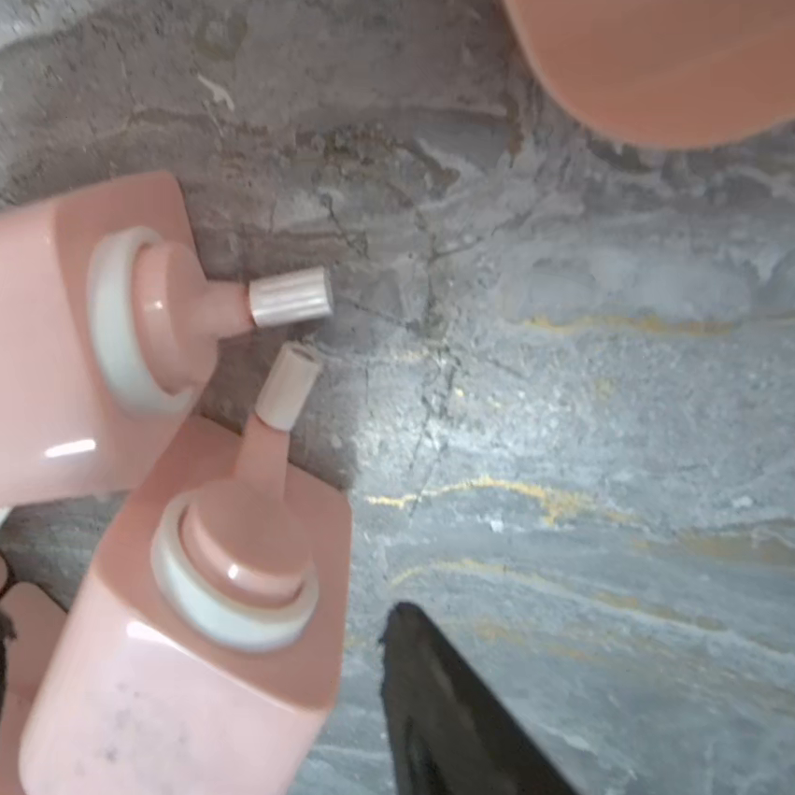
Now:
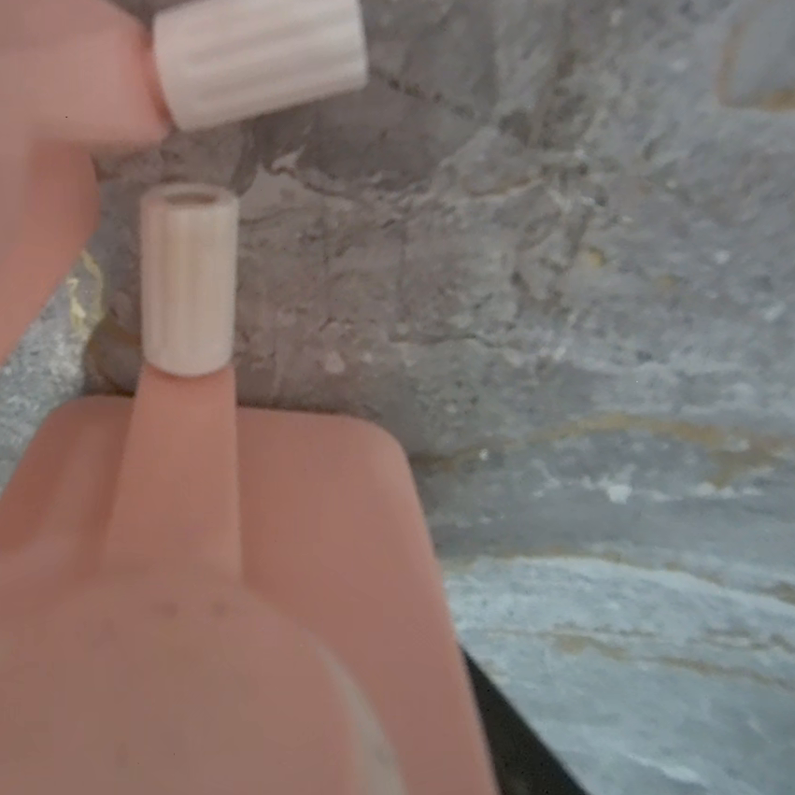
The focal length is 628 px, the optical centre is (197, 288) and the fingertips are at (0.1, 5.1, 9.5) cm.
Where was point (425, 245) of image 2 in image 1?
[377, 381]
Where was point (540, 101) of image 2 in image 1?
[423, 317]
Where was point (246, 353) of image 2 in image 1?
[290, 434]
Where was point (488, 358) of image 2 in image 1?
[414, 442]
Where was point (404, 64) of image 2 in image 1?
[360, 298]
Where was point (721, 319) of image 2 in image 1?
[529, 426]
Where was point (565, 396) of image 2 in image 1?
[458, 465]
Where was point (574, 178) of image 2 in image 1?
[444, 352]
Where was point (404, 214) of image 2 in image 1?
[366, 365]
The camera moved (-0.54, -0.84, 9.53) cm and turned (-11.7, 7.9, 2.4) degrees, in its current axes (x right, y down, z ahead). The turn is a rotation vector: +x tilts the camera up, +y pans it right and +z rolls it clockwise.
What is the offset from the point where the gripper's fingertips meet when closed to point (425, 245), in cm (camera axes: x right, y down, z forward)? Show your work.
In image 1: (377, 381)
Lens distortion: small
With the camera's turn undone = (377, 381) rotated by (11.7, -7.9, -2.4) degrees = (286, 246)
Disparity in x = 286 - 425 = -139 px
Pixels from centre = 286 - 197 = 89 px
Depth = (focal length · move right - pixels from centre · move ahead) / disparity = (628 · (-0.54) - 89 · 9.53) / (-139) = (-339.12 - 848.17) / (-139) = -1187.29 / (-139) = 8.5 cm
Right of the camera = (x - centre x) · depth / focal length = (425 - 197) · 8.5 / 628 = 3.1 cm
Down from the camera = (y - centre y) · depth / focal length = (245 - 288) · 8.5 / 628 = -0.6 cm
Offset = (right, down, depth) - fingertips = (3.1, -0.6, 8.5) - (0.1, 5.1, 9.5) = (3.0, -5.7, -1.0) cm
Between the fingers? no
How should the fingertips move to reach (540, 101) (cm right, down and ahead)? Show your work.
In image 1: (423, 317)
Lens distortion: small
With the camera's turn undone = (423, 317) rotated by (11.7, -7.9, -2.4) degrees = (330, 182)
Disparity in x = 330 - 540 = -210 px
Pixels from centre = 330 - 197 = 133 px
Depth = (focal length · move right - pixels from centre · move ahead) / disparity = (628 · (-0.54) - 133 · 9.53) / (-210) = (-339.12 - 1267.49) / (-210) = -1606.61 / (-210) = 7.7 cm
Right of the camera ≈ 4.2 cm
Down from the camera ≈ -2.1 cm
Offset = (right, down, depth) - fingertips = (4.2, -2.1, 7.7) - (0.1, 5.1, 9.5) = (4.1, -7.2, -1.8) cm
Between the fingers? no
